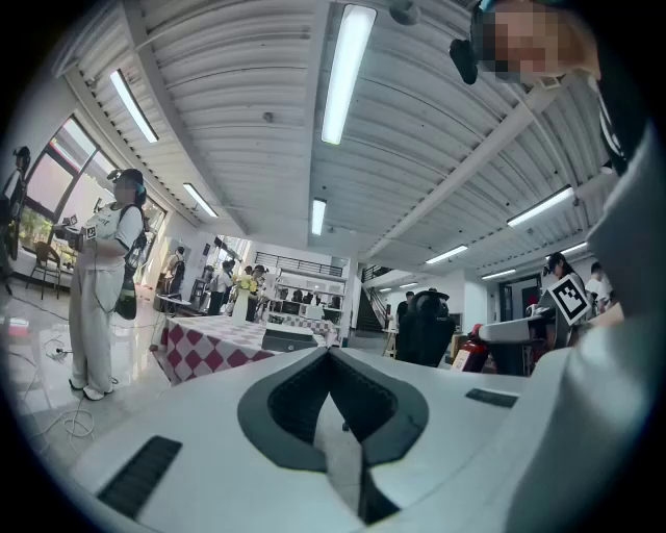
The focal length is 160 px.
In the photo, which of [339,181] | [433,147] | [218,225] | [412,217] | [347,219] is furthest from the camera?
[218,225]

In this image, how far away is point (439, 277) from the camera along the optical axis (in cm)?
504.8

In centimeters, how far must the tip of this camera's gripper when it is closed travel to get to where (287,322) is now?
268.4

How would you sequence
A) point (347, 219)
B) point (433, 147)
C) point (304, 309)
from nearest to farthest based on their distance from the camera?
point (433, 147)
point (304, 309)
point (347, 219)

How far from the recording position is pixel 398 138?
4.921 feet

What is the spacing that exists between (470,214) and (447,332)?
276.1cm

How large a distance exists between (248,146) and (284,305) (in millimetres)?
2783

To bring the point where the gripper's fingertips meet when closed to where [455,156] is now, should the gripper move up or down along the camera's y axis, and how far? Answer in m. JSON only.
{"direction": "up", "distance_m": 1.449}

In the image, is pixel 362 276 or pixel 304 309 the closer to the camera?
pixel 304 309

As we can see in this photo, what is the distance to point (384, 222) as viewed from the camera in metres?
3.281

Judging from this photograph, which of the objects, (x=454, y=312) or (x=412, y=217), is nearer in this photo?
(x=412, y=217)

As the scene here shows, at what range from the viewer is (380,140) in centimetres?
157.0

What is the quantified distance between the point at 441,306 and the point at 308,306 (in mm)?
2232

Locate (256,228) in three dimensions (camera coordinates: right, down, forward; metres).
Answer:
(-2.333, -1.103, 4.380)

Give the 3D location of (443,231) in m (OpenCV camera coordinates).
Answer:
(2.494, -0.763, 3.116)

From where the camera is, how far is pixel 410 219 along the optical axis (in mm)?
2771

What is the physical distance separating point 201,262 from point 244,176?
376.1 centimetres

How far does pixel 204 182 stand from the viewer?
2283 millimetres

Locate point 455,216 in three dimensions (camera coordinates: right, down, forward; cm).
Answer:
(234.5, -95.3, 253.2)

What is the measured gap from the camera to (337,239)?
173.52 inches

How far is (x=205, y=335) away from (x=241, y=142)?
252.0 centimetres

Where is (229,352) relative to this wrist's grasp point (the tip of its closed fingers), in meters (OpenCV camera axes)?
(-0.450, 0.316, 0.432)

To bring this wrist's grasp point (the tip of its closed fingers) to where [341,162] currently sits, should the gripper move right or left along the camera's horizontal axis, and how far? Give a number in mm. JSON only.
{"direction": "right", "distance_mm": 102}

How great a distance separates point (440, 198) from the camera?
203.1cm

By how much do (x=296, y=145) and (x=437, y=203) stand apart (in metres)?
2.282

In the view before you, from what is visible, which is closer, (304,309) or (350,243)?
(304,309)

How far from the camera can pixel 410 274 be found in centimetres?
518.5
